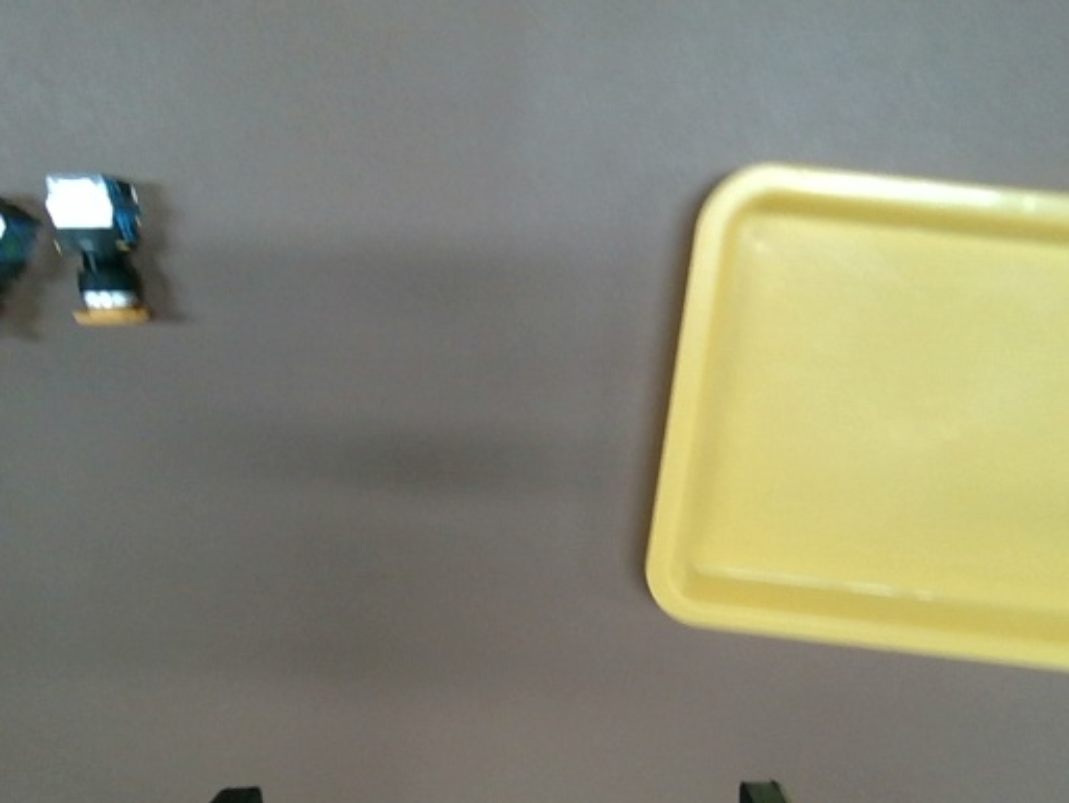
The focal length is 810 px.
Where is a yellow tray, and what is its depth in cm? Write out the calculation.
Position in the image: (938, 418)
Edge pixels: (924, 654), (970, 187)
Size in pixels = √((970 - 924)² + (654 - 187)²) = 469 px
True size ≈ 26.6 cm
Depth = focal length × true size / size in pixels = 810 × 26.6 / 469 = 45.9 cm
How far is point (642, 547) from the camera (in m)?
0.507
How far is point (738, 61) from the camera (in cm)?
40.5
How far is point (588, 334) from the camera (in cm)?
46.2
